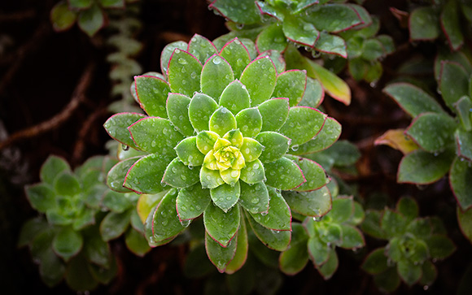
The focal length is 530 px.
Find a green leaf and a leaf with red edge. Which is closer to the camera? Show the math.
Green leaf: pixel (413, 99), depth ≈ 32.7 cm
Leaf with red edge: pixel (152, 94), depth ≈ 25.9 cm
Compare the depths: 25.9 < 32.7
Closer to the camera: leaf with red edge
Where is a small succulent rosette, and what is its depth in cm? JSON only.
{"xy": [223, 145], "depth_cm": 25.1}
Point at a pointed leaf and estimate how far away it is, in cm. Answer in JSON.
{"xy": [155, 135], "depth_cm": 24.9}
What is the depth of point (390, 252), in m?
0.339
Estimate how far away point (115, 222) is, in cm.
32.6
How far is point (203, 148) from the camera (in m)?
0.250
